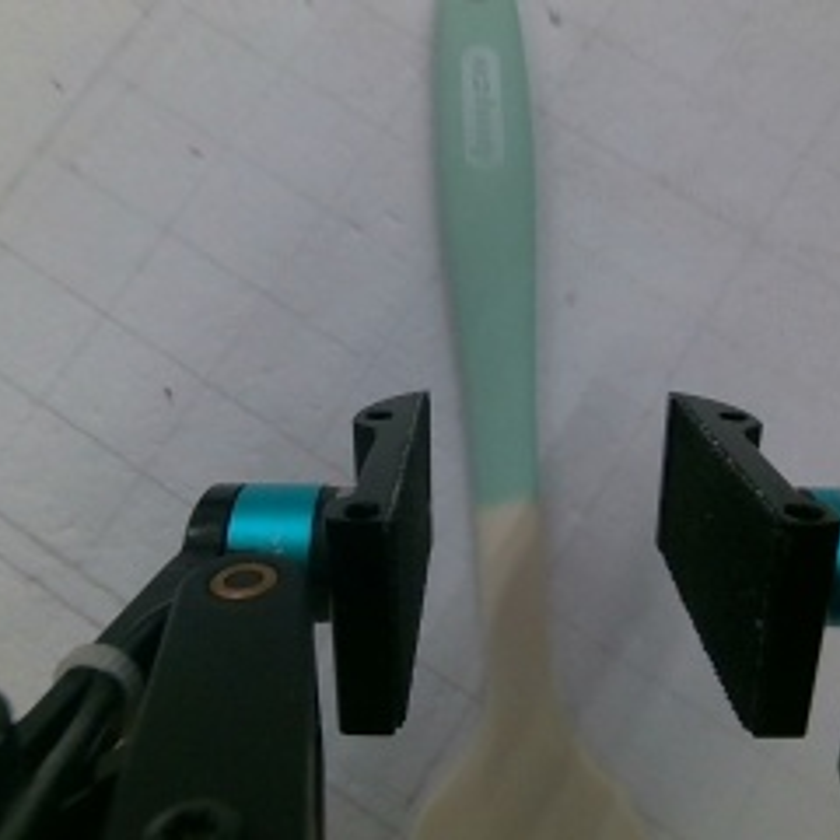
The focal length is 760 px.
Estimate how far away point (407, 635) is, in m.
0.084
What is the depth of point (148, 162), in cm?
14.7
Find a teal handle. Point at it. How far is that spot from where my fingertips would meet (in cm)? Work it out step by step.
Where the fingertips would meet: pixel (541, 470), depth ≈ 11.4 cm
Teal handle: pixel (484, 113), depth ≈ 14.8 cm
Forward = object depth - fingertip depth = 14.8 - 11.4 = 3.4 cm
Right of the fingertips ≈ -0.8 cm
Down from the fingertips ≈ -6.7 cm
Total distance = √(forward² + right² + down²) = √(3.4² + (-0.8)² + (-6.7)²) = 7.6 cm
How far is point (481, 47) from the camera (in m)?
0.150
